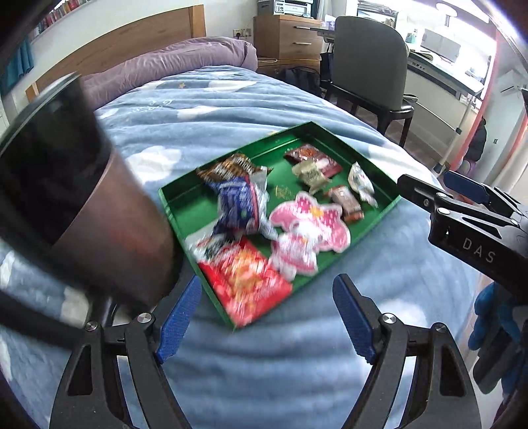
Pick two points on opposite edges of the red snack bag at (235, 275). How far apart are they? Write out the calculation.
Physical size ≈ 6.2 cm
Edge pixels: (214, 290), (263, 256)
Apparent size = √((263 - 214)² + (290 - 256)²) = 60 px
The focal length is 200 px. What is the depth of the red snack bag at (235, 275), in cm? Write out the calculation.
Distance from the camera = focal length × physical size / apparent size = 200 × 6.2 / 60 = 20.7 cm
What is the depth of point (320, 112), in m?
0.425
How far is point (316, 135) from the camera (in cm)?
35.4
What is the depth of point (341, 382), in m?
0.147
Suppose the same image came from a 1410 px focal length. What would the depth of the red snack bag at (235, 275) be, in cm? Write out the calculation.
Distance from the camera = focal length × physical size / apparent size = 1410 × 6.2 / 60 = 145.7 cm
